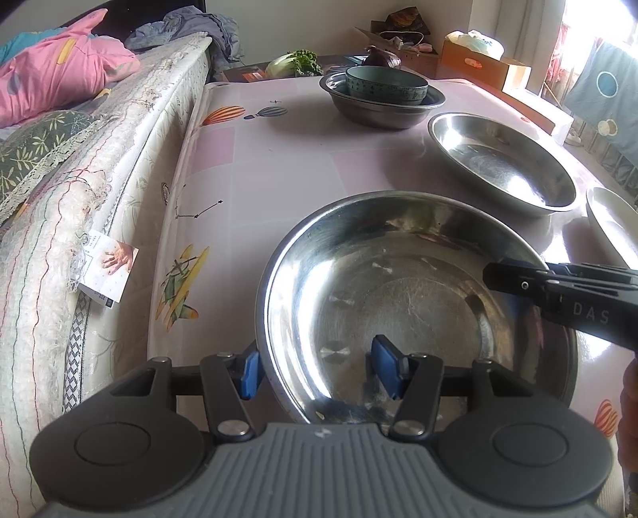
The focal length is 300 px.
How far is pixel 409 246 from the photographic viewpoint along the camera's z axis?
19.7cm

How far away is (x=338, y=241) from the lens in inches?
7.36

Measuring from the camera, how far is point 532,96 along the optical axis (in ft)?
2.88

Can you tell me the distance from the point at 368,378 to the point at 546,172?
345 millimetres

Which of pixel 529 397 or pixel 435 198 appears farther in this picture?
pixel 435 198

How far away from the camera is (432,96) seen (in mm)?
342

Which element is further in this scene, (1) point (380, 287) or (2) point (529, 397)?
(1) point (380, 287)

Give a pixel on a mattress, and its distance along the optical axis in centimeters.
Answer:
(80,179), 18.3 centimeters

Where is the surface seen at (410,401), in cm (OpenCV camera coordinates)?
(2.3, 3.4, 7.1)

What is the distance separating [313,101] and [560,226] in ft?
1.23

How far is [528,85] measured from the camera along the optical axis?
1.03 meters

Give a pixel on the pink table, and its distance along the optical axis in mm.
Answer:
[279, 167], 285 mm

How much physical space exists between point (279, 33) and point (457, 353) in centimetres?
193.0

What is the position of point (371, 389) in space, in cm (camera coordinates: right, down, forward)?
(2.6, 6.2, 14.7)

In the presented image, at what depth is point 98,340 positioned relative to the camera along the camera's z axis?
201 millimetres

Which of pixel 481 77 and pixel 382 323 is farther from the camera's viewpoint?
pixel 481 77

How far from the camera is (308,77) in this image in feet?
1.58

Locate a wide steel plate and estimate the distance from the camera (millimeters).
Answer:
(419, 287), 184 millimeters

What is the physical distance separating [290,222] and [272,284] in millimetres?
103

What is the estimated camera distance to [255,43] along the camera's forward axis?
1.37 metres

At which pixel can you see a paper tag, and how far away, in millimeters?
(108, 275), 199 millimeters
